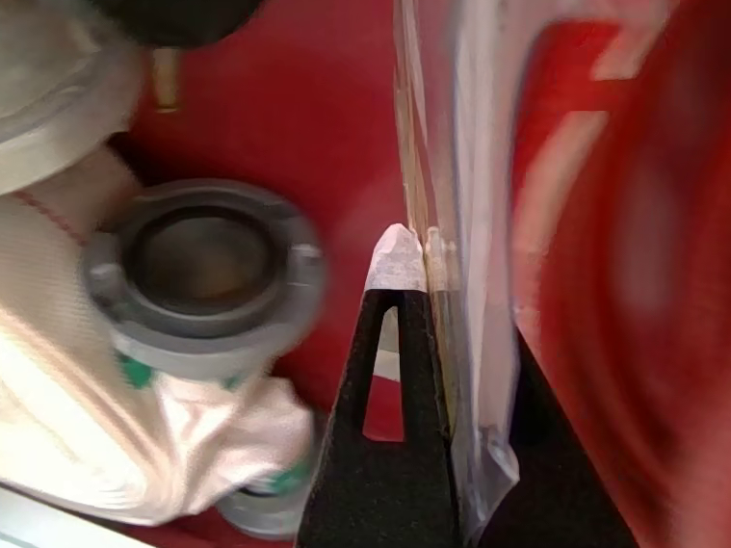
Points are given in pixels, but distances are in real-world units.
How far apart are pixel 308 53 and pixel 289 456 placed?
0.267 meters

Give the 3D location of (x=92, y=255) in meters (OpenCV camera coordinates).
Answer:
(-0.112, -0.008, 0.260)

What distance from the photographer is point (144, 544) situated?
395 mm

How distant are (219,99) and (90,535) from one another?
29.3 centimetres

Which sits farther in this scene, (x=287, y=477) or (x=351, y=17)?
(x=287, y=477)

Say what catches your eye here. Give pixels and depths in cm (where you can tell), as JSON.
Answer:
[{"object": "metal hose coupling", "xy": [204, 274], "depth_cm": 27.6}, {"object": "inspection card", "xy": [468, 117]}]

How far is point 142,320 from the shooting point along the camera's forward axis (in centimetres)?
25.3

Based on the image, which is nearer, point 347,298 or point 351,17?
point 351,17

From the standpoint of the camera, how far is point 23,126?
7.20 inches

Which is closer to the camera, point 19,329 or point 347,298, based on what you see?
point 19,329

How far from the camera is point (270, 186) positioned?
0.311m

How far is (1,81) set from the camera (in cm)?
18.0

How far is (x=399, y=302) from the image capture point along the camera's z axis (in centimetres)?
11.7

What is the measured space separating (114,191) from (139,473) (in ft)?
0.510

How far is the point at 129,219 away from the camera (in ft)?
0.917

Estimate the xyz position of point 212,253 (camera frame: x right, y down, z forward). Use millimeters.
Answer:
(-68, -9, 283)

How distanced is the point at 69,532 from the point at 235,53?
12.71 inches

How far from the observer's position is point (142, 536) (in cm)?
42.6
